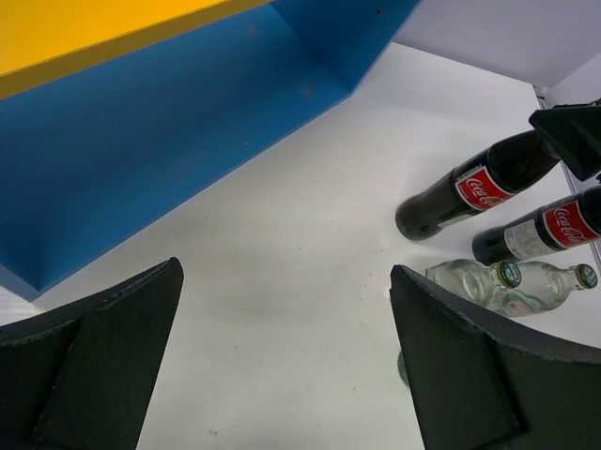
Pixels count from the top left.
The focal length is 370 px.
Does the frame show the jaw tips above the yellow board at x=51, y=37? No.
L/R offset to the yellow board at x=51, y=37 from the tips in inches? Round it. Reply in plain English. Just about 4 inches to the left.
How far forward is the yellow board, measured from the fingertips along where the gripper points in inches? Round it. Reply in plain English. 3 inches along the approach axis.
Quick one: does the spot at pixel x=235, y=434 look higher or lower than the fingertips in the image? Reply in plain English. In the image, the spot at pixel x=235, y=434 appears lower than the fingertips.
